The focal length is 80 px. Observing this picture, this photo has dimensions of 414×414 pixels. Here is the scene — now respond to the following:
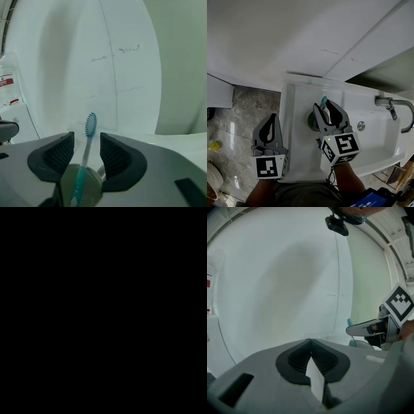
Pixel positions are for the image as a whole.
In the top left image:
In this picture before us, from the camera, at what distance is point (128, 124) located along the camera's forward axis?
0.652ft

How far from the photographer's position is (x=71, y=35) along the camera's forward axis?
0.162 m

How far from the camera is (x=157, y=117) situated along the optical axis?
0.165 metres

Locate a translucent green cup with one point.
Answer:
[81,197]

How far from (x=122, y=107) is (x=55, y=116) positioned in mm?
319

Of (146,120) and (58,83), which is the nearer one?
(146,120)

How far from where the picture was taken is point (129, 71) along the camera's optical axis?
0.154 m

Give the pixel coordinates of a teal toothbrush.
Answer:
(86, 156)

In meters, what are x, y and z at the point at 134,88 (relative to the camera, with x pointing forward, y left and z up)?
(0.163, -0.065, 0.030)

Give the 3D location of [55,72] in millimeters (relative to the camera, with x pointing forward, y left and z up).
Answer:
(235, 170, 110)

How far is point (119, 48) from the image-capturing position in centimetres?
14.2

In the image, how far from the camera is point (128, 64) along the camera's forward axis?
14.9 centimetres

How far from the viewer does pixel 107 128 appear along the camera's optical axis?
0.227m

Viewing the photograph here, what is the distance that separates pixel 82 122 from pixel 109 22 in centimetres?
29.3

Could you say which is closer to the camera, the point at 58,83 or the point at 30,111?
the point at 58,83

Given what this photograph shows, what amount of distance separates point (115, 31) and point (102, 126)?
0.241 m

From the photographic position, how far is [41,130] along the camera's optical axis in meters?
0.568

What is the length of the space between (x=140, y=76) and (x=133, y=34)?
8.6 cm

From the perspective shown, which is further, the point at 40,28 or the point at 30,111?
the point at 30,111
